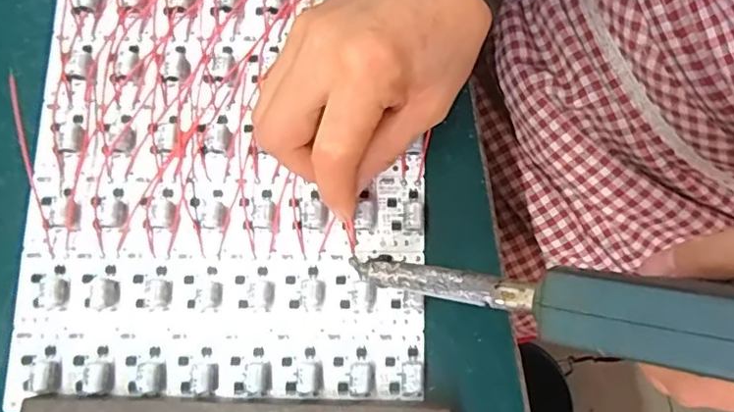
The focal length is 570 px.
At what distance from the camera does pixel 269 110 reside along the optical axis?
0.831 ft

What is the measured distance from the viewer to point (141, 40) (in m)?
0.33

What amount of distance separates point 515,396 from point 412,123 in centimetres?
14.3

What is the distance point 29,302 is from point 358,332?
165 mm

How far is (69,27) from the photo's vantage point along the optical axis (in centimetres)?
33.5

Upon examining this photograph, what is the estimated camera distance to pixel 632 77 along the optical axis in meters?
0.34

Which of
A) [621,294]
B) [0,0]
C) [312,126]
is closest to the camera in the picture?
[621,294]

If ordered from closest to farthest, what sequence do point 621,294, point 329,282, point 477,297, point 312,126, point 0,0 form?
1. point 621,294
2. point 477,297
3. point 312,126
4. point 329,282
5. point 0,0

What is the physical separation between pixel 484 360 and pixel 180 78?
0.22 metres

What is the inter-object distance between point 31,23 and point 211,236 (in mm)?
164

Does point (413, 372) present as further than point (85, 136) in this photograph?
No

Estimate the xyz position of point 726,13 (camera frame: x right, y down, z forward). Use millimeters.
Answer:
(159, -85, 243)

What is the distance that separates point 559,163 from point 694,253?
0.15m

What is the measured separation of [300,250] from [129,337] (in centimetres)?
9.4

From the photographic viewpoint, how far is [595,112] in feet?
1.14

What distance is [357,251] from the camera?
0.969 feet

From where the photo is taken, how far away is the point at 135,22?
0.33m

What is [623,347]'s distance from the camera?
0.603ft

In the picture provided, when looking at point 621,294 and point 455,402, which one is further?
point 455,402

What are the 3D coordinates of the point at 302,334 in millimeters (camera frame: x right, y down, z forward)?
(-31, 65, 289)

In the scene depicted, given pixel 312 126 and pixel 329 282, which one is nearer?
pixel 312 126

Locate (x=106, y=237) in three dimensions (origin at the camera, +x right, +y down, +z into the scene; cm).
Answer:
(-13.2, 1.7, 30.6)

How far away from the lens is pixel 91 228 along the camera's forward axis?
1.011ft
